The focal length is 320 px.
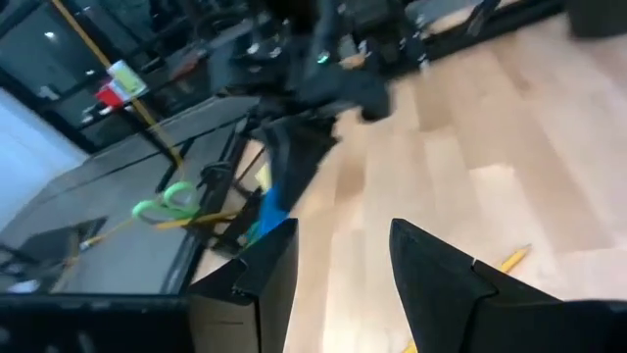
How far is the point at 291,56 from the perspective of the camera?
0.891 ft

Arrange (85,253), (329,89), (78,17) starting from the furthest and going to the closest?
(78,17)
(85,253)
(329,89)

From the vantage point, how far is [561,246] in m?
0.294

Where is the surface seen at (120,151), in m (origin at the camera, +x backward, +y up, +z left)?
(-4.088, 0.366, 2.552)

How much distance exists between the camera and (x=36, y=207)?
3.912 m

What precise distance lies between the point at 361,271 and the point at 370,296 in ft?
0.110

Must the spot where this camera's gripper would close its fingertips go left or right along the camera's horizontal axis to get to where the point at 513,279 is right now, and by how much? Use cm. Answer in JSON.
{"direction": "right", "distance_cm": 3.1}

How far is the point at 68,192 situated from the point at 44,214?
13.45 inches

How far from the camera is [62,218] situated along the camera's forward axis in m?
3.411

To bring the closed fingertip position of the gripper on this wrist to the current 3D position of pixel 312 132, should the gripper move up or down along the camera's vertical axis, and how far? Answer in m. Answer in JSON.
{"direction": "up", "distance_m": 0.059}

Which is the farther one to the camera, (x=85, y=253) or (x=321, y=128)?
(x=85, y=253)

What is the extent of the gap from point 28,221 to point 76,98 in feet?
5.201

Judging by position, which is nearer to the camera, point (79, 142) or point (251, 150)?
point (251, 150)

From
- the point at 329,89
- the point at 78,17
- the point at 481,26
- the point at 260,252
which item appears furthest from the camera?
the point at 78,17

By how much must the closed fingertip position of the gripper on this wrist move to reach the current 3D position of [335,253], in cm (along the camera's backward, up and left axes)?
(-30.3, -7.7, -1.5)

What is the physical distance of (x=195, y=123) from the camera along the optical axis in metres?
3.499

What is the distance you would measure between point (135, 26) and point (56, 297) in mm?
3993

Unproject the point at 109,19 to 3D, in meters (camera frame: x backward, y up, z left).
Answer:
(-3.178, 1.627, 2.100)

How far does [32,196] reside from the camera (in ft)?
12.577

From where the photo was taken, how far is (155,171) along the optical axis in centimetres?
313.8

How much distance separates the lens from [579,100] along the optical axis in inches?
15.55

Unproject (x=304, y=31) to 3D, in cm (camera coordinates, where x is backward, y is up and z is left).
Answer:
(-28.1, 13.2, 1.1)

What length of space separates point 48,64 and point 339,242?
15.387ft

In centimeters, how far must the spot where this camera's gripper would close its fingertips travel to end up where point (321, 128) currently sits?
17.9

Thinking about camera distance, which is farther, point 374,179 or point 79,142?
point 79,142

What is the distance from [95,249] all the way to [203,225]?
2772 mm

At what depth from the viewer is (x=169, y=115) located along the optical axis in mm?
3809
